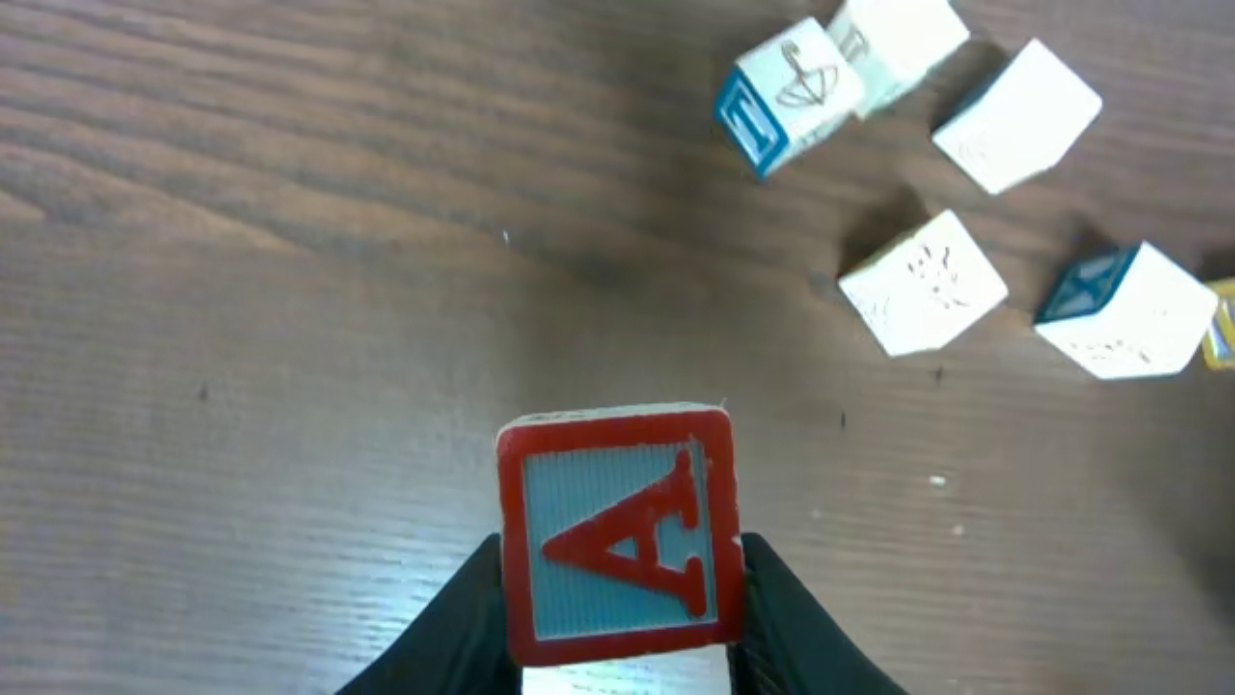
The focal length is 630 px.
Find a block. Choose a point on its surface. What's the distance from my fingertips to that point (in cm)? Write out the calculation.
Where the fingertips would meet: pixel (615, 570), depth ~ 9.5 cm
Block: pixel (614, 473), depth ~ 7.8 cm
Ahead = object depth - fingertip depth = 7.8 - 9.5 = -1.7 cm
Right of the fingertips ~ 0.0 cm
Down from the fingertips ~ -1.8 cm
Total distance = sqrt(ahead**2 + right**2 + down**2) = sqrt((-1.7)**2 + 0.0**2 + (-1.8)**2) = 2.5 cm
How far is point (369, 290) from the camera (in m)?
0.197
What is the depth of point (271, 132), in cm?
20.0
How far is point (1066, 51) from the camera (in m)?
0.235
